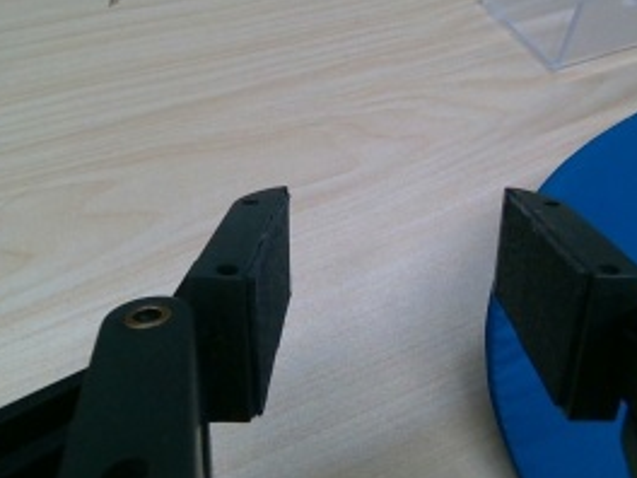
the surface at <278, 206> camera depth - 10.5 centimeters
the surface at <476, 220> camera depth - 18.2 centimeters
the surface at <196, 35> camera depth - 24.7 centimeters
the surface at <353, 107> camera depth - 21.6 centimeters
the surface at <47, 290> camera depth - 17.1 centimeters
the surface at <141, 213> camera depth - 18.8 centimeters
